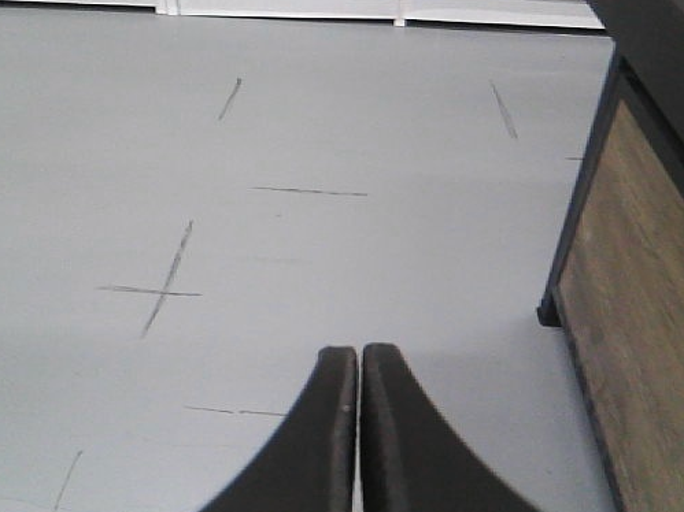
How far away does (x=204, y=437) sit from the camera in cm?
119.0

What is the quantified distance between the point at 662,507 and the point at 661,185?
414 mm

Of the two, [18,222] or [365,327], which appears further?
[18,222]

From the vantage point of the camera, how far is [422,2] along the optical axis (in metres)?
2.66

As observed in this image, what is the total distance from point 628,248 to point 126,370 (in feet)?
2.99

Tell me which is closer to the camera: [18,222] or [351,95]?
[18,222]

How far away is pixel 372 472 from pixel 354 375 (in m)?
0.01

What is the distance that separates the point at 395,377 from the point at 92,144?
6.524 ft

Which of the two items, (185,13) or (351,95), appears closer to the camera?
(351,95)

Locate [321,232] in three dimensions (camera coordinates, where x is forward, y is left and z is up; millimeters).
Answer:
(1643, 50, 59)

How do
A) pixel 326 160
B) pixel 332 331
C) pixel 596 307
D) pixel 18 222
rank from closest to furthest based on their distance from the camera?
pixel 596 307
pixel 332 331
pixel 18 222
pixel 326 160

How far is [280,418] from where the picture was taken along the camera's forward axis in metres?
1.22

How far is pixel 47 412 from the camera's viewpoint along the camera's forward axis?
1221 millimetres

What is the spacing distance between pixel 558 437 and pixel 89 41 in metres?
2.15

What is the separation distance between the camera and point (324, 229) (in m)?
1.65

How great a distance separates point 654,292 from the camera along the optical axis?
90.9cm

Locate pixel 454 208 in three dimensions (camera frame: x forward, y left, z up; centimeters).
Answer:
(173.6, -29.1, 12.3)

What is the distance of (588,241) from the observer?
1.18 metres

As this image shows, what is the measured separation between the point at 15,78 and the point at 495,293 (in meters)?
1.73

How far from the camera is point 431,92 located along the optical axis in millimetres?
2266

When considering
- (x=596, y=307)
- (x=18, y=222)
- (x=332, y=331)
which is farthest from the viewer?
(x=18, y=222)

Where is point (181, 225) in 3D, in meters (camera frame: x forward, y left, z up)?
(1.646, 0.388, 0.075)

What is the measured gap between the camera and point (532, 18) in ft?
8.80
